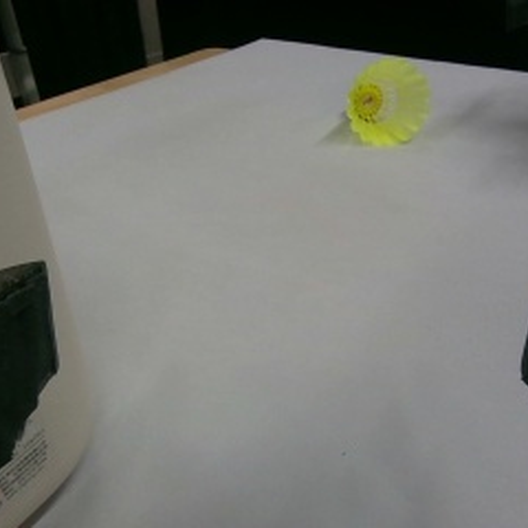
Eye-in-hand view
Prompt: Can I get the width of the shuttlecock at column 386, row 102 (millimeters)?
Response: Approximately 61 mm

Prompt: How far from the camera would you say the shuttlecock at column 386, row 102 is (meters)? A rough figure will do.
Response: Approximately 0.37 m

